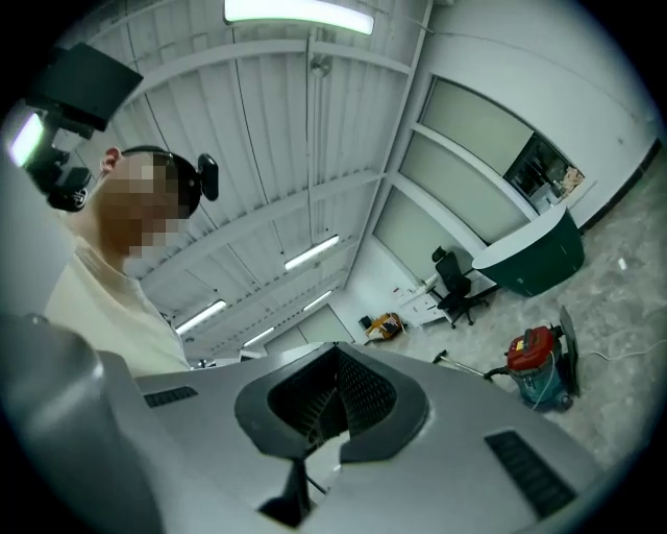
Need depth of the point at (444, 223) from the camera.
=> Looks like 85.7 in.
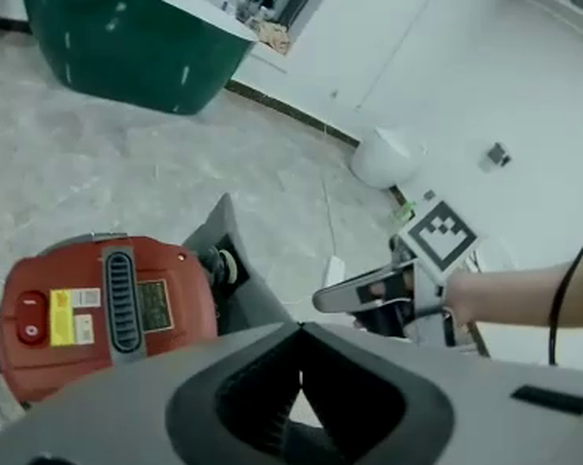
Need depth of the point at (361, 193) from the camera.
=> Looks like 74.4 in.
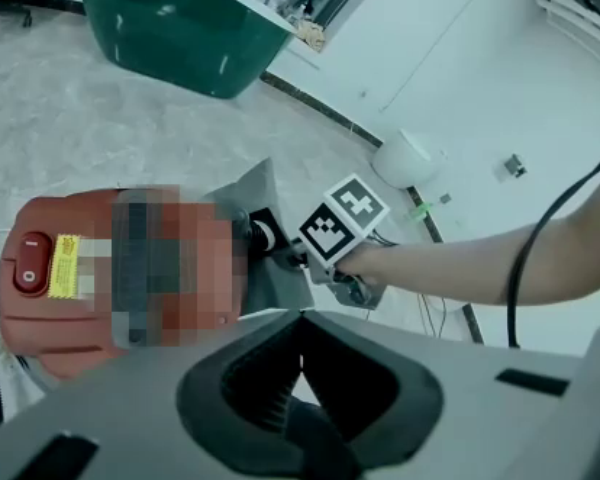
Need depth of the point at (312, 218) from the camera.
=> Looks like 9.7 in.
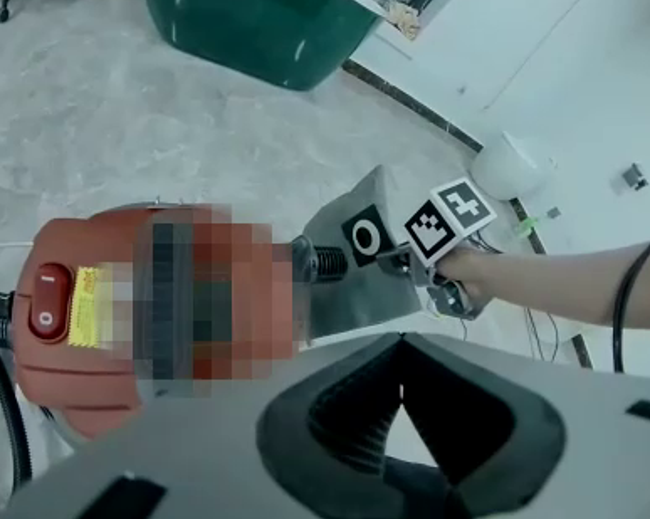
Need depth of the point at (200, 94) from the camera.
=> Looks like 32.8 in.
